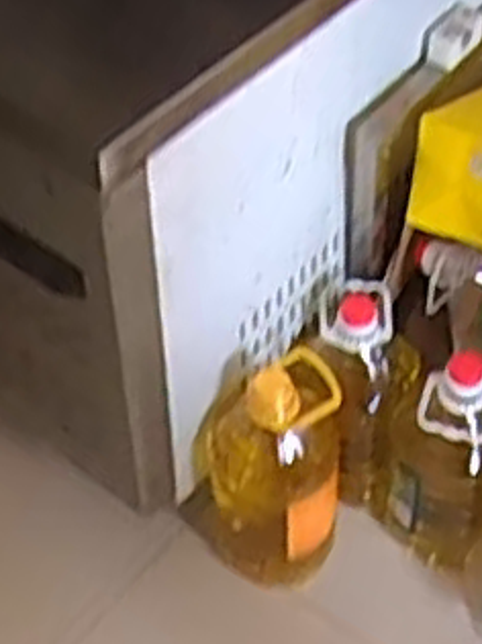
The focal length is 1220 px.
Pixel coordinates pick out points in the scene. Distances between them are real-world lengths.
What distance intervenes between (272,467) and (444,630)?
0.34m

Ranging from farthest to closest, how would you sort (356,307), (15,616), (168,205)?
(15,616)
(356,307)
(168,205)

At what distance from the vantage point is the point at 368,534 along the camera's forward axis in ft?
5.53

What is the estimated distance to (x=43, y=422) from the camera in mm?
1632

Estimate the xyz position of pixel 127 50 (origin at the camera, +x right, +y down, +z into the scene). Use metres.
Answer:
(-0.145, -0.350, 1.582)

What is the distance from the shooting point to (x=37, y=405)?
160.3cm

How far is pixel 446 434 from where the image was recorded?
147.0 cm

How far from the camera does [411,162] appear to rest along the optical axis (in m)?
1.48

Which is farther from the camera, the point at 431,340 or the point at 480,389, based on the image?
the point at 431,340

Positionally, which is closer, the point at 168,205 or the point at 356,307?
the point at 168,205

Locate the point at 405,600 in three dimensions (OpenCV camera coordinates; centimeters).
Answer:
(22.2, 37.4, 164.7)

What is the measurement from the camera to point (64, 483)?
5.669ft

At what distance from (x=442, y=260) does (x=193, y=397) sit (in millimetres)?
367

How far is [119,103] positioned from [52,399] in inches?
16.17

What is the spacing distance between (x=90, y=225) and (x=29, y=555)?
68.1 centimetres

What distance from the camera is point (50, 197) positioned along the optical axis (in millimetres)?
1169

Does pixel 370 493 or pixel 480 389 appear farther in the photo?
pixel 370 493

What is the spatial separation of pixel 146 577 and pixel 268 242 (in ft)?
1.68

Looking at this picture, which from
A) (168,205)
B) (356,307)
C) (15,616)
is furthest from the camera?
(15,616)

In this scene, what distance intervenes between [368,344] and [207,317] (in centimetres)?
21.6

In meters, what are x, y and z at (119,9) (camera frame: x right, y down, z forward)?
(-0.150, -0.388, 1.522)

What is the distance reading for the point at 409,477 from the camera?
1.61 metres

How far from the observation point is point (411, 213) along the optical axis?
151.2 centimetres
